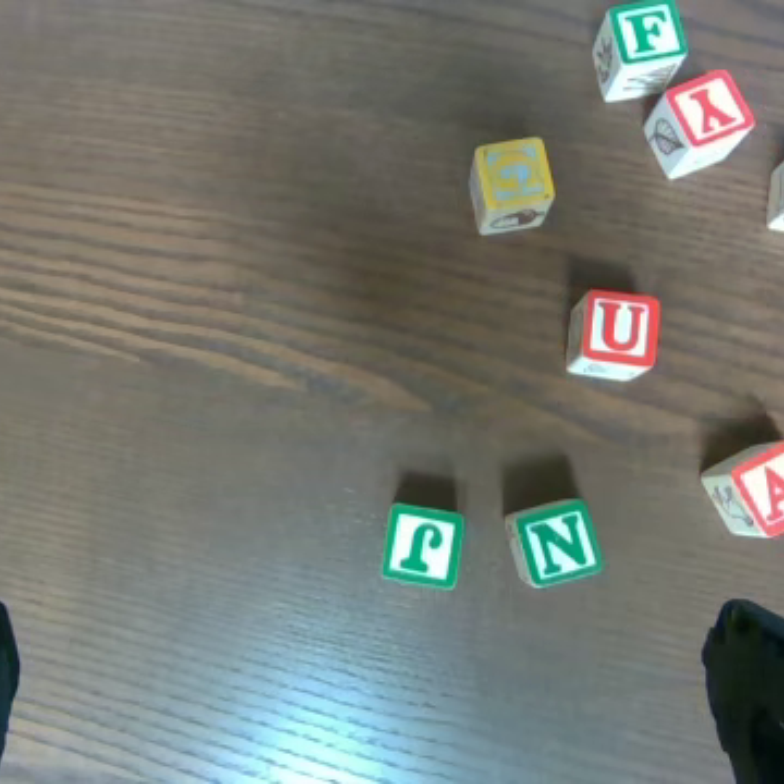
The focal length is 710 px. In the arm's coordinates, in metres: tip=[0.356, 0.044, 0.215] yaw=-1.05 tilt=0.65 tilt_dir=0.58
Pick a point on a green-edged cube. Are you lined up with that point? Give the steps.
Green-edged cube: at (427, 530)
Spot straight below the gripper: (375, 565)
Offset right in the image ≈ 0.021 m
Offset up in the image ≈ 0.015 m
Image right, in the arm's axes = (cos(yaw), sin(yaw)) = (cos(-1.05), sin(-1.05)) = (0.498, -0.867)
Image up, in the arm's axes = (-sin(yaw), cos(yaw)) = (0.867, 0.498)
Move = offset right × image right + offset up × image up = 0.021 × (0.498, -0.867) + 0.015 × (0.867, 0.498) = (0.023, -0.011) m
Goal = tip + move = (0.356, 0.044) + (0.023, -0.011) = (0.379, 0.033) m
Length of the move = √(0.023² + (-0.011)²) = 0.025 m
Lined up (within 0.02 m)? 0.025 ≥ 0.02, so no
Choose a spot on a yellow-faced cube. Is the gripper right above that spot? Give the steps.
Yellow-faced cube: at (510, 175)
Spot straight below the gripper: (375, 565)
Offset right in the image ≈ 0.060 m
Offset up in the image ≈ 0.169 m
Image right, in the arm's axes = (cos(yaw), sin(yaw)) = (cos(-1.05), sin(-1.05)) = (0.498, -0.867)
Image up, in the arm's axes = (-sin(yaw), cos(yaw)) = (0.867, 0.498)
Move = offset right × image right + offset up × image up = 0.060 × (0.498, -0.867) + 0.169 × (0.867, 0.498) = (0.176, 0.032) m
Goal = tip + move = (0.356, 0.044) + (0.176, 0.032) = (0.532, 0.076) m
Length of the move = √(0.176² + 0.032²) = 0.179 m
Lined up (within 0.02 m)? 0.179 ≥ 0.02, so no
